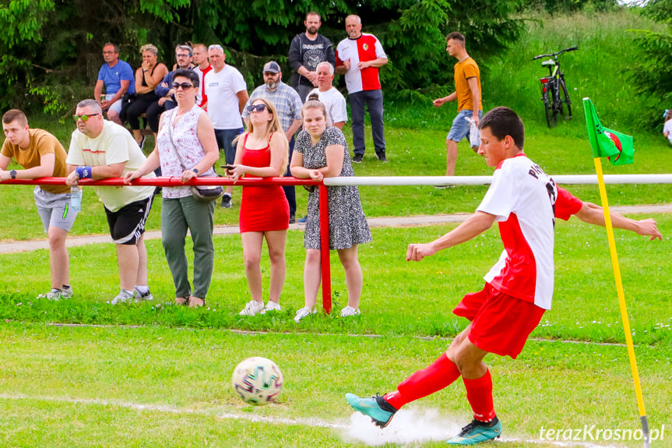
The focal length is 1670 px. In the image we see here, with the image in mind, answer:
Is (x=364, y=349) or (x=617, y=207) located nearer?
(x=364, y=349)

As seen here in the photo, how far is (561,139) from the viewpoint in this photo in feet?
136

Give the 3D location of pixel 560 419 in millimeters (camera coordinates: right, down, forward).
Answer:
(1367, 1191, 10187)

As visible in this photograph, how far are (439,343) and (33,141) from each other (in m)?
5.62

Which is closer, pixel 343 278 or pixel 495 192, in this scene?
pixel 495 192

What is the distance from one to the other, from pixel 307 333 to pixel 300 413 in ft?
13.6

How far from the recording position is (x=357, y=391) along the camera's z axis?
37.6ft

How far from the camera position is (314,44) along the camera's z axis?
28719 mm

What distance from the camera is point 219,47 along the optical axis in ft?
82.9

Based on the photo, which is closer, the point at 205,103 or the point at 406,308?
the point at 406,308

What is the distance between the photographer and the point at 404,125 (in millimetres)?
42344

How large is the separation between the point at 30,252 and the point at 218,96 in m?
3.93

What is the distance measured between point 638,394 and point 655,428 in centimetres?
84

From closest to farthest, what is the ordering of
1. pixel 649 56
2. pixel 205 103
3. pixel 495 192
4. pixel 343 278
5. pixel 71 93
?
pixel 495 192 < pixel 343 278 < pixel 205 103 < pixel 71 93 < pixel 649 56

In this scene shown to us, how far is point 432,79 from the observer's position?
45687 mm

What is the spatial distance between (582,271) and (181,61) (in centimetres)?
837

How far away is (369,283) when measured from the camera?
1928 cm

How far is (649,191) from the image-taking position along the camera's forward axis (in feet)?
104

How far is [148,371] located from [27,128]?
5751mm

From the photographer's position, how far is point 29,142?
17297 mm

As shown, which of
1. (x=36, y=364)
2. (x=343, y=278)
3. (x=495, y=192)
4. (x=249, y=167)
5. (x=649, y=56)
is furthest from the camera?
(x=649, y=56)

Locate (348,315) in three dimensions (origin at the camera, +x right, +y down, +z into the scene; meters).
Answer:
(0.11, 0.85, 15.41)

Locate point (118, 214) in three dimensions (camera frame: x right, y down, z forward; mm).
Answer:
(-2230, -96, 17156)
